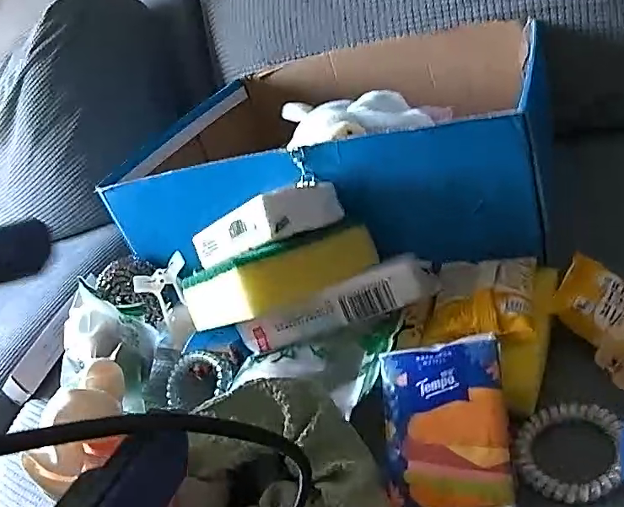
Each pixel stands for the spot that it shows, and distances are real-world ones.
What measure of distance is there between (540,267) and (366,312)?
10.3 cm

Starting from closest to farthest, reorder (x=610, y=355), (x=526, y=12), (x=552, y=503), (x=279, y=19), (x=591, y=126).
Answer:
(x=552, y=503) < (x=610, y=355) < (x=526, y=12) < (x=591, y=126) < (x=279, y=19)

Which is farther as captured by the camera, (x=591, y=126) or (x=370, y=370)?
(x=591, y=126)

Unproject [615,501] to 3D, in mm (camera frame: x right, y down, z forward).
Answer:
(122, 104, 169)

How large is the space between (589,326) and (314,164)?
0.172m

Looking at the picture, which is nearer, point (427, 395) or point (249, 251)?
point (427, 395)

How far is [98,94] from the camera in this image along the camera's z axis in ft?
2.032

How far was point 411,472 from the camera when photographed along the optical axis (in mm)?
193

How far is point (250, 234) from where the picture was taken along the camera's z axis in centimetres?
25.8

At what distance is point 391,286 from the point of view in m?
0.247

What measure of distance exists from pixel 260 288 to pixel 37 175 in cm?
58.7

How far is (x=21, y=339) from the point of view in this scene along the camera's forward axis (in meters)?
0.516

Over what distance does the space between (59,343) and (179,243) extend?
17.8 cm

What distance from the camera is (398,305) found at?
24.9 centimetres

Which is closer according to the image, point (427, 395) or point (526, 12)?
point (427, 395)

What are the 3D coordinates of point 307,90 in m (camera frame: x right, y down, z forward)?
(-0.009, -0.170, 0.528)

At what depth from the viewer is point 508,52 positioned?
420mm

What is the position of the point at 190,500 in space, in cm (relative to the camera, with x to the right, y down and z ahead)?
(-5.8, 10.9, 21.1)

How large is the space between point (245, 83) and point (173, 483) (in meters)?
0.508

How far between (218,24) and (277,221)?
426 millimetres

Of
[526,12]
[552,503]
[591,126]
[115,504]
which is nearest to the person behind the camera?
[115,504]

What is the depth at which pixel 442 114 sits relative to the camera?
43.8 centimetres

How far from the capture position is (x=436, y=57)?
1.482 feet
